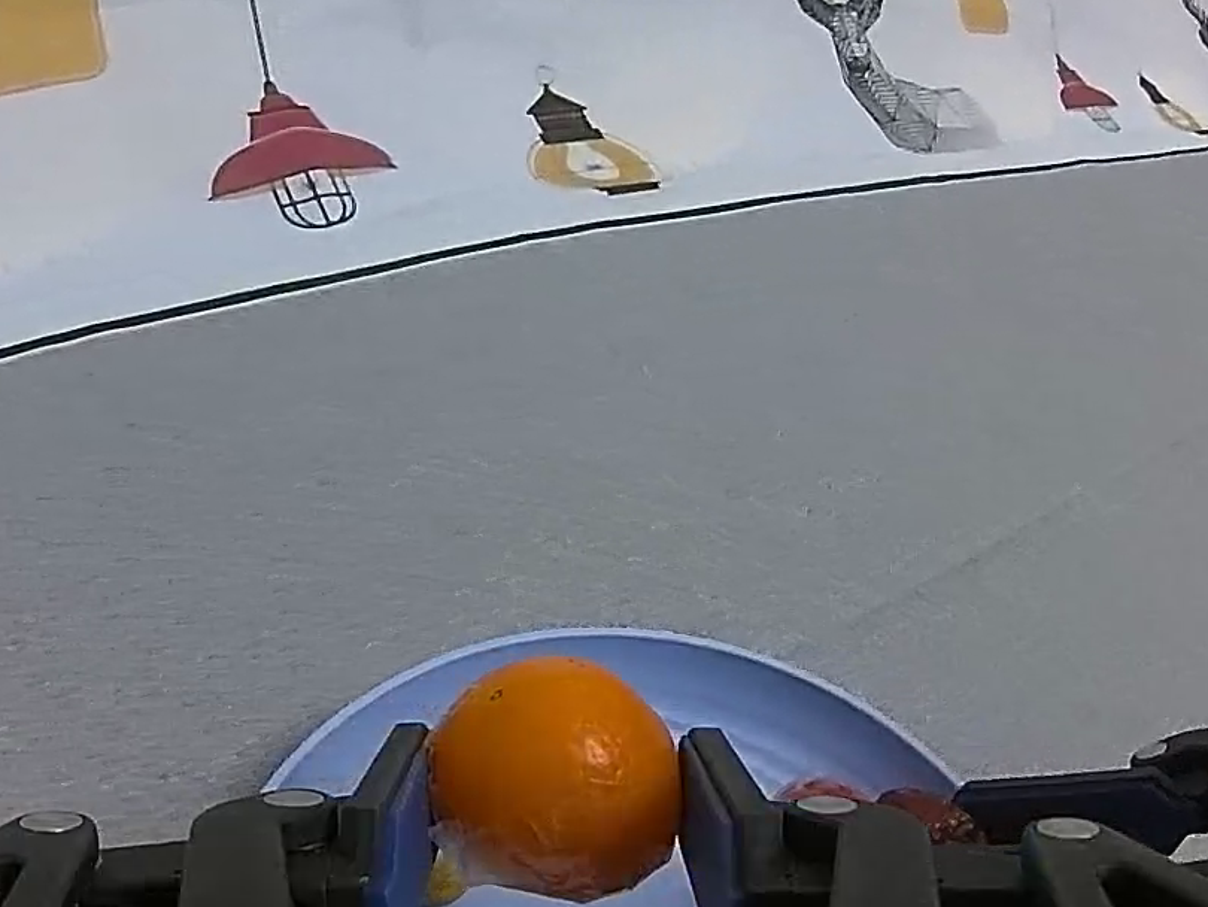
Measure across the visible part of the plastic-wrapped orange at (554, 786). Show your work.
Real span ≈ 3.2 cm
Opposite edges: (554, 654), (554, 898)
Apparent span = 898 - 654 = 244 px
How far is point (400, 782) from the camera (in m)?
0.122
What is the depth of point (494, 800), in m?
0.133
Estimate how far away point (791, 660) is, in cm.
32.2
